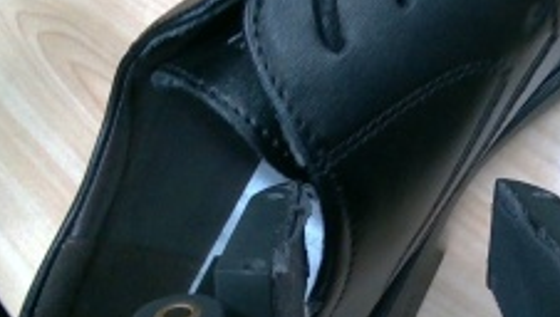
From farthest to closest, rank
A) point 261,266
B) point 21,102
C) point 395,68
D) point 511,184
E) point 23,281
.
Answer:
point 21,102 > point 23,281 > point 395,68 > point 511,184 > point 261,266

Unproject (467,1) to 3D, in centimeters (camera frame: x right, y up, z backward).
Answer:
(4.2, 3.5, -11.8)

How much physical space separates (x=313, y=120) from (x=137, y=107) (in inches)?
2.06

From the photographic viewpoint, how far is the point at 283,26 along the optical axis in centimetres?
11.4

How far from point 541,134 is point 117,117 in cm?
12.8

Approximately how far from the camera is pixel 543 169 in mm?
164

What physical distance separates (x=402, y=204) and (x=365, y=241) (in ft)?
0.088

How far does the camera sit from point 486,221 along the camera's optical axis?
17.1 centimetres

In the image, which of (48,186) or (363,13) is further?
(48,186)

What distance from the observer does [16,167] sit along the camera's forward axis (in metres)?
0.323

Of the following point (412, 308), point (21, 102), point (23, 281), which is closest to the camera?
point (412, 308)

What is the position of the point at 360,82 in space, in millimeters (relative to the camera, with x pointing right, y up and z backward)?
(17, 16, -114)

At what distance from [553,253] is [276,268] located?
0.128 feet

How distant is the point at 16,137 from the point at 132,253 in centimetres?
20.2

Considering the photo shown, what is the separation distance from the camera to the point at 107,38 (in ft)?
0.983

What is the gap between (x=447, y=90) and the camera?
0.390ft

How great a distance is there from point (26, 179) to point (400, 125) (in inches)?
10.16

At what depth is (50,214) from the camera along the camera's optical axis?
0.978ft

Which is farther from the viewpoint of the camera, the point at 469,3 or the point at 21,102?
the point at 21,102

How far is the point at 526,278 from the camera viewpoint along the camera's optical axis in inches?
3.16

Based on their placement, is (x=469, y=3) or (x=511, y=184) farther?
(x=469, y=3)

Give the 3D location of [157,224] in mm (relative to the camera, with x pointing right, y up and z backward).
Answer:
(-35, -19, -162)

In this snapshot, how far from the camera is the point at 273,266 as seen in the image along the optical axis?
2.91 inches
